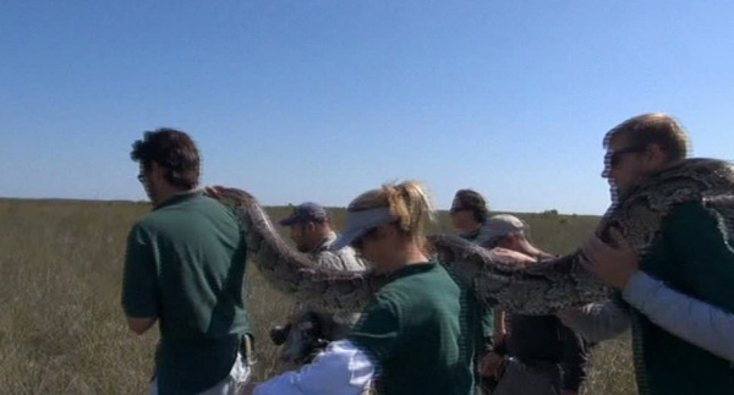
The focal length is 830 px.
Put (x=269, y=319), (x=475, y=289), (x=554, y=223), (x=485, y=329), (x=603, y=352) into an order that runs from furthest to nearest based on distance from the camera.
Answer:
(x=554, y=223)
(x=269, y=319)
(x=603, y=352)
(x=485, y=329)
(x=475, y=289)

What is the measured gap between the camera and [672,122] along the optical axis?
3.52 m

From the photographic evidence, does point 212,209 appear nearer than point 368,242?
No

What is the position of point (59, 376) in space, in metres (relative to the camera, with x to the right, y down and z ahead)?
(-3.02, 1.76, 8.18)

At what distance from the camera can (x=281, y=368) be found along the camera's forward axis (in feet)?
21.9

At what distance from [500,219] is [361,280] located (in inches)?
70.2

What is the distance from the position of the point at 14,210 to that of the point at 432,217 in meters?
47.1

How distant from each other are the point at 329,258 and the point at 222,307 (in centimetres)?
176

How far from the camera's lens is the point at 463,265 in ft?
13.7

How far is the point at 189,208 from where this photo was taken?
15.6 ft

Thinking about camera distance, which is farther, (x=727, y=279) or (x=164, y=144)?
(x=164, y=144)

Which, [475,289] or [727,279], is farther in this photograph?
[475,289]

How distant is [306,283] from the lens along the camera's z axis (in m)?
5.72

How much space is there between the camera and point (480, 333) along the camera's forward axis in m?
3.83

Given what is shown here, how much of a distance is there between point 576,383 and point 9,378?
5029 millimetres

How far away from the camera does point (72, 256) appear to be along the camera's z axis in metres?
17.9

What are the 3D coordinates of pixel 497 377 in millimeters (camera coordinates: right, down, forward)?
(1021, 1409, 6520)

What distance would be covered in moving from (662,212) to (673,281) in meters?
0.31

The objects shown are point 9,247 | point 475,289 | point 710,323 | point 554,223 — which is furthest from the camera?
point 554,223

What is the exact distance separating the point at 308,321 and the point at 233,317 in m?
1.57

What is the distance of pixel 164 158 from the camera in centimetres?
479

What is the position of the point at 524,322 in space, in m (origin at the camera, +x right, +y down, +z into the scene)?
(1.17, 0.93, 6.21)
